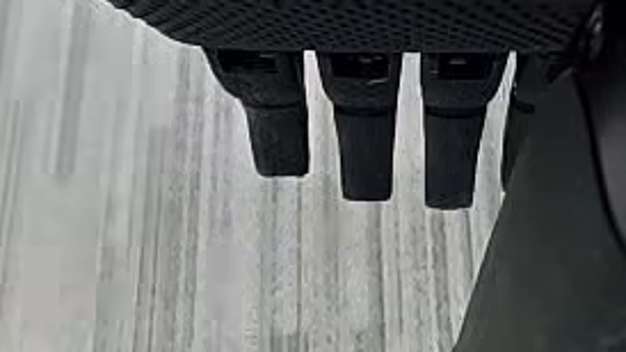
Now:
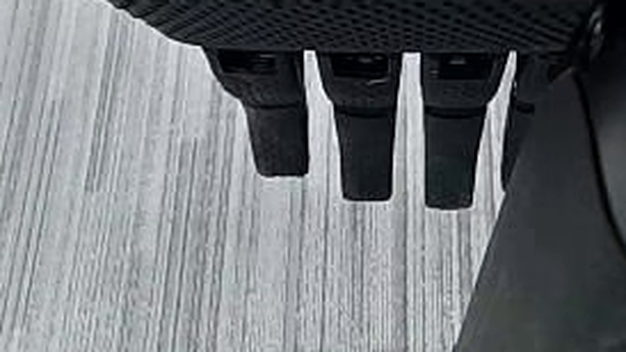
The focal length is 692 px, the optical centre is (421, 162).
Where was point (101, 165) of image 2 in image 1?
[70, 156]
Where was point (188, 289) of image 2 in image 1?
[163, 276]
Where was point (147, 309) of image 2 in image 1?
[122, 299]
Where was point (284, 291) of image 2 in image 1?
[259, 274]
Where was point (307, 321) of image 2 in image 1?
[283, 303]
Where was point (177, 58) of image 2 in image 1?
[142, 44]
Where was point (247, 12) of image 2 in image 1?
on the gripper
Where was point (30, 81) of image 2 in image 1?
out of view
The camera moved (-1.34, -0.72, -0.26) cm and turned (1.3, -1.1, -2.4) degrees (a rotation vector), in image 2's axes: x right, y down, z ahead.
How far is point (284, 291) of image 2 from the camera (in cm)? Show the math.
Match in image 1: (259, 274)
Lens distortion: small
Corrected for the turn = (259, 274) rotated by (-1.3, 1.1, 2.4) degrees = (267, 283)
Shift in x = 267 - 284 = -17 px
Pixels from centre = 267 - 421 = -154 px
Depth = (focal length × move right - pixels from centre × move ahead) / shift = (692 × (-1.34) - (-154) × (-0.26)) / (-17) = (-927.28 - 40.04) / (-17) = -967.32 / (-17) = 56.9 cm
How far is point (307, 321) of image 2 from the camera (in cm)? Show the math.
Match in image 1: (283, 303)
Lens distortion: small
Corrected for the turn = (283, 303) rotated by (-1.3, 1.1, 2.4) degrees = (290, 313)
Shift in x = 290 - 307 = -17 px
Pixels from centre = 290 - 421 = -131 px
Depth = (focal length × move right - pixels from centre × move ahead) / shift = (692 × (-1.34) - (-131) × (-0.26)) / (-17) = (-927.28 - 34.06) / (-17) = -961.34 / (-17) = 56.5 cm
